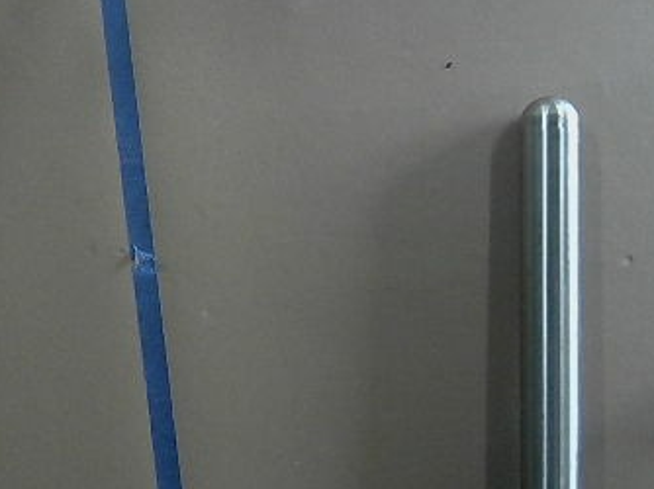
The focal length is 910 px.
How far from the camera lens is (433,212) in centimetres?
38.7

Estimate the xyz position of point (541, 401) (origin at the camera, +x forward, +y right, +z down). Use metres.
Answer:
(0.377, 0.088, 0.064)

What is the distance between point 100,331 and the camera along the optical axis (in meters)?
0.379

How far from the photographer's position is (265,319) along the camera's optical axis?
385 millimetres

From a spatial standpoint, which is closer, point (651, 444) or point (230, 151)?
point (230, 151)

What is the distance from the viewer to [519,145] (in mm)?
388

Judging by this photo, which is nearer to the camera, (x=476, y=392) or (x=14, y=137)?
(x=14, y=137)

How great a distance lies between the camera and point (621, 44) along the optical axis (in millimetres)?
388

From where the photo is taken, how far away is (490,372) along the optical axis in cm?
39.4

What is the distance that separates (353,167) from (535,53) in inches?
3.64

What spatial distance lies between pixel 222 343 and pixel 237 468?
5.3 centimetres

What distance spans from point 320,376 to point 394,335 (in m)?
0.036

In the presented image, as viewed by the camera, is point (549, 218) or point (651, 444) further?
point (651, 444)

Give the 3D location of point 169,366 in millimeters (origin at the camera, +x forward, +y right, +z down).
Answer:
(383, -65, 51)

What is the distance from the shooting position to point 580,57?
38.7 centimetres

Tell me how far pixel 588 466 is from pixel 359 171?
0.163 metres

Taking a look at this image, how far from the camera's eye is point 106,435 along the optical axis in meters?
0.383

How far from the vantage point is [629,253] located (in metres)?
0.396

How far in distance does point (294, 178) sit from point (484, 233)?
85mm

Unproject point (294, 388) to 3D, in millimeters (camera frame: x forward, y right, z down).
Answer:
(388, -14, 60)

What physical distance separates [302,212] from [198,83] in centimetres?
6.9
